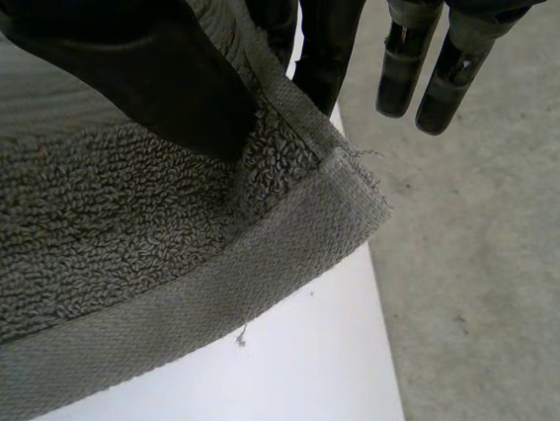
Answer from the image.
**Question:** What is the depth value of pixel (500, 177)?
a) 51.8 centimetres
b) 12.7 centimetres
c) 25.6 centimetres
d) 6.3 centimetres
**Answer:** a

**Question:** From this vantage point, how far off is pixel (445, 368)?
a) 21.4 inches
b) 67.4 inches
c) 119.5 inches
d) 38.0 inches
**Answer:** a

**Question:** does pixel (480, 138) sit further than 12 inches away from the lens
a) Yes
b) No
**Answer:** a

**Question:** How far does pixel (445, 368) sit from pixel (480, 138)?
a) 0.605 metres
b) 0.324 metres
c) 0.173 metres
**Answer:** b

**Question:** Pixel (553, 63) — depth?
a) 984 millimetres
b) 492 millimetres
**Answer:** b

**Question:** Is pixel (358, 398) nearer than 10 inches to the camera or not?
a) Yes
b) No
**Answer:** b

